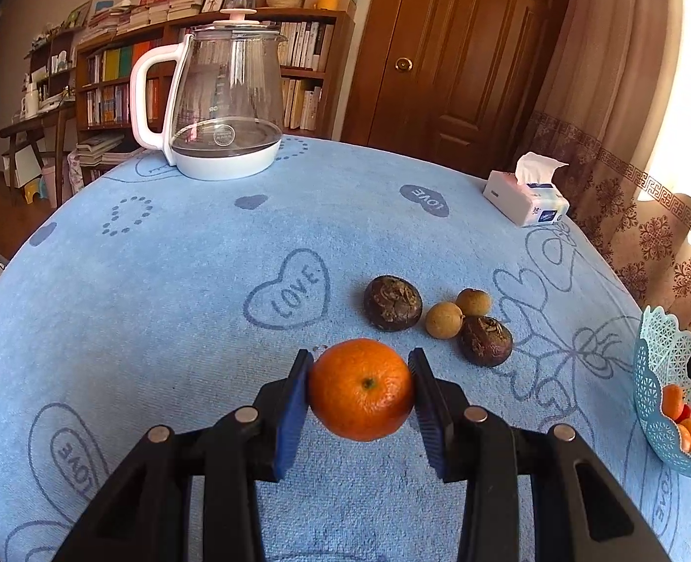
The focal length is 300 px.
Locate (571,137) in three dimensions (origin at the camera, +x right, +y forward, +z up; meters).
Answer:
(0.769, 0.737, 0.495)

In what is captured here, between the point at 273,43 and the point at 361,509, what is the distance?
0.425 meters

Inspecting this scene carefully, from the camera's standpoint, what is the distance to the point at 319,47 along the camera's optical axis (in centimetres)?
91.2

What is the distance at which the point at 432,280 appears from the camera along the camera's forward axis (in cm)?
24.9

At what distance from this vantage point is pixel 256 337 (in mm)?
181

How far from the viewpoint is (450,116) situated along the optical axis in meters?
1.150

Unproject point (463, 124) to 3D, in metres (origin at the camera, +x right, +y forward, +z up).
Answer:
(0.522, 1.158, 0.706)

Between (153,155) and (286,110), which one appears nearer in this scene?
(153,155)

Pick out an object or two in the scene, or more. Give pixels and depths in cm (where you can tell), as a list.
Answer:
- glass kettle (224,102)
- orange tangerine (362,390): 9.4 cm
- tissue box (527,198): 35.3 cm

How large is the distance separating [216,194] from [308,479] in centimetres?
27.2

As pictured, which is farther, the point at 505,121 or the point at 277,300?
the point at 505,121

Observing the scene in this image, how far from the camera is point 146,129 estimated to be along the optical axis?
0.280 m

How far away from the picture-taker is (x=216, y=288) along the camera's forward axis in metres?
0.202

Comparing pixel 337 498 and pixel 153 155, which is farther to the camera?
pixel 153 155

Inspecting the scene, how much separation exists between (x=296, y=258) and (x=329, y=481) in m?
0.165

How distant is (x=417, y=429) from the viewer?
0.504 feet

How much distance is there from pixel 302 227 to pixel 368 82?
1.191 m

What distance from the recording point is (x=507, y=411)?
0.547 feet
